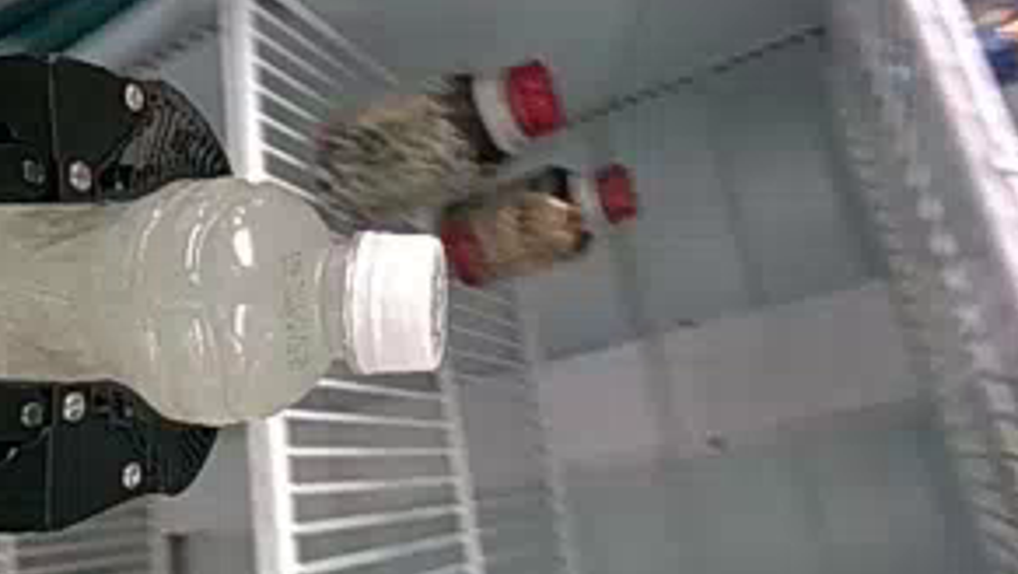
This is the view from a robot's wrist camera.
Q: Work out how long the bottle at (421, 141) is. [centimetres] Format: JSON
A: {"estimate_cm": 13.0}
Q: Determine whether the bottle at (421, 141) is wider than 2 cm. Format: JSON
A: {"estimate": true}
